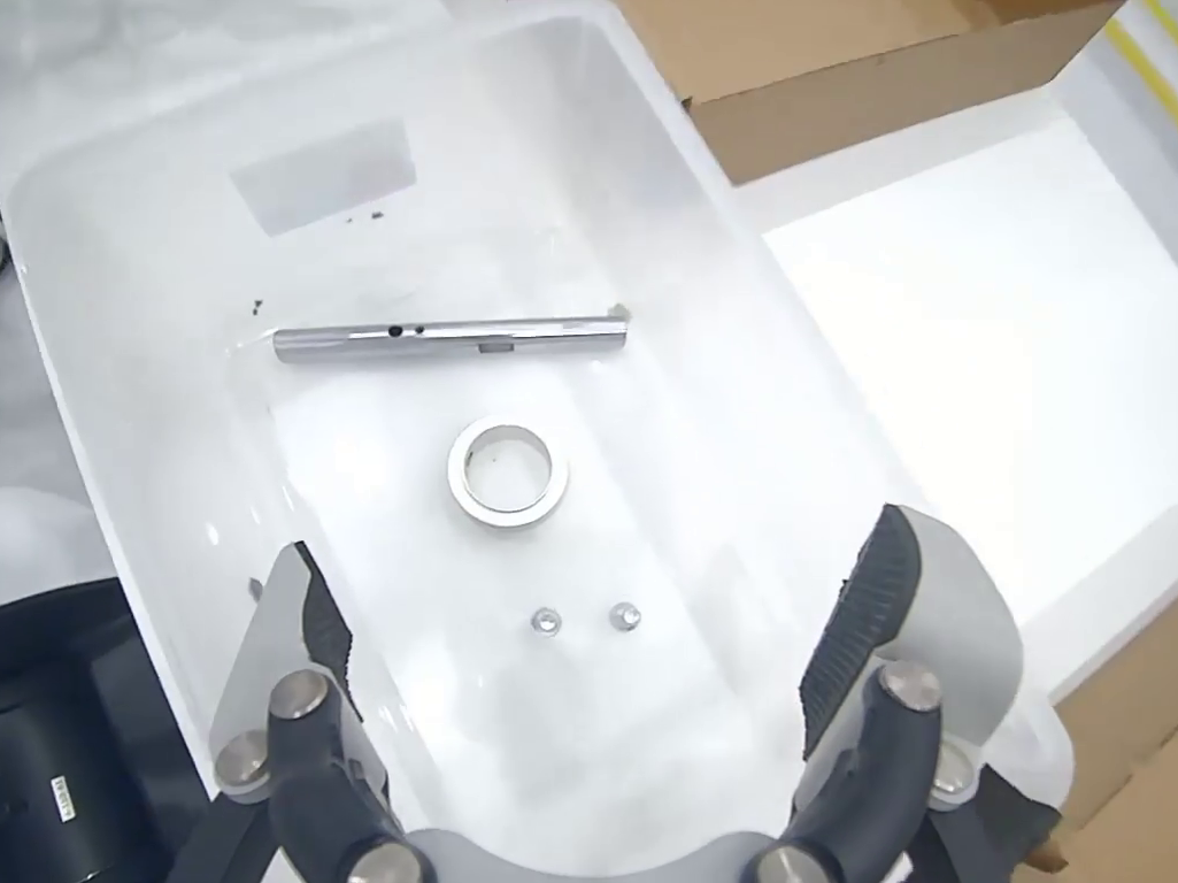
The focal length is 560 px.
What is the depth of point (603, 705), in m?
0.229
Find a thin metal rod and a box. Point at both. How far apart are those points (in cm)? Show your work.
Thin metal rod: pixel (329, 344), depth ≈ 24.0 cm
Box: pixel (808, 15), depth ≈ 34.1 cm
Difference in the image plane ≈ 36.0 cm
Depth difference = 34.1 - 24.0 = 10.1 cm
Total distance = √(difference in the image plane² + depth difference²) = √(36.0² + 10.1²) = 37.4 cm
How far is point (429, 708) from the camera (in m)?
0.220
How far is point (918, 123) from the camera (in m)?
0.326
